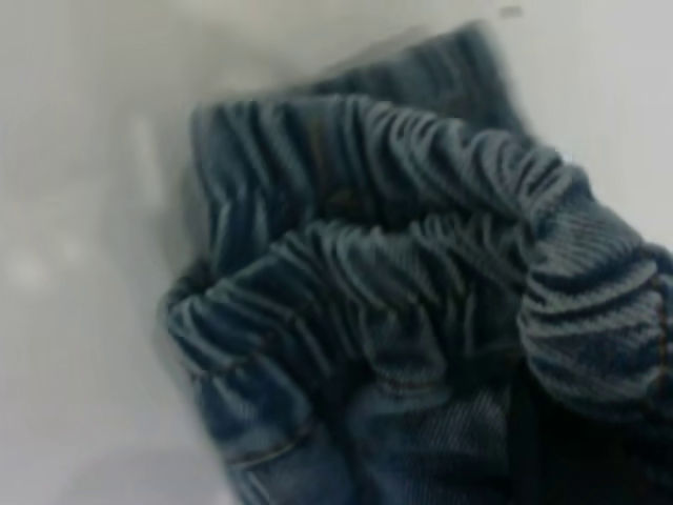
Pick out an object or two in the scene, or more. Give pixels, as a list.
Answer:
- waistband (400, 274)

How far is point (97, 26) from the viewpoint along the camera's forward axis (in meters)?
0.142

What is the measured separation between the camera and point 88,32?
141 millimetres

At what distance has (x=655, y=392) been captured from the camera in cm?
10.3

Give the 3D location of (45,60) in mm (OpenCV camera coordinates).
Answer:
(-62, -42, 136)

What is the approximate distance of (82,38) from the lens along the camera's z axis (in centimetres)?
14.0

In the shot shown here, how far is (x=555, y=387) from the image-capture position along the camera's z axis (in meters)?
0.113

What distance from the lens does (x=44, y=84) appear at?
135mm

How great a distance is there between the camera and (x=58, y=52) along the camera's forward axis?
137 millimetres

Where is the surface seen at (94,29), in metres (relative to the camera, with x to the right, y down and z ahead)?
(-0.054, -0.050, 0.141)

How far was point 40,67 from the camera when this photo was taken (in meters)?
0.135
